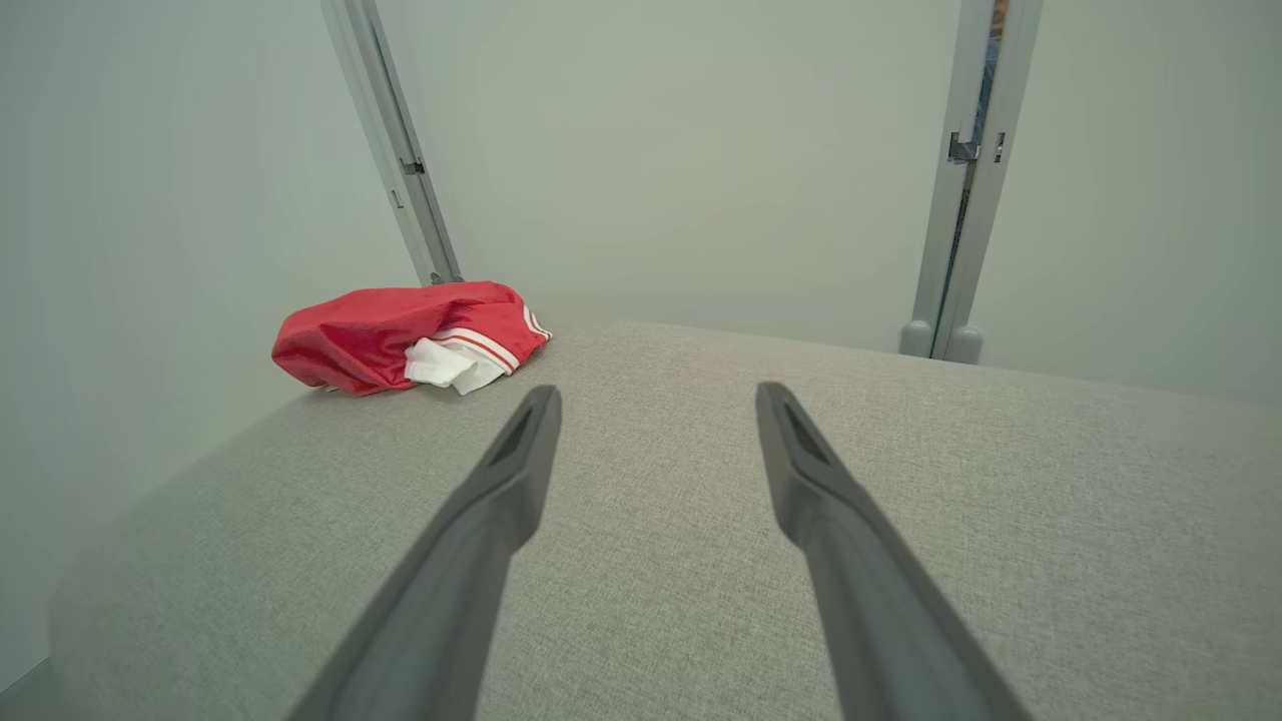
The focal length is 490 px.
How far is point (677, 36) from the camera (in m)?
0.708
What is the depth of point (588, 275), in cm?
100.4
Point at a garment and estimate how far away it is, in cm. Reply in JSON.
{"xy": [345, 341], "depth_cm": 45.9}
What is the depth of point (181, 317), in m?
0.690
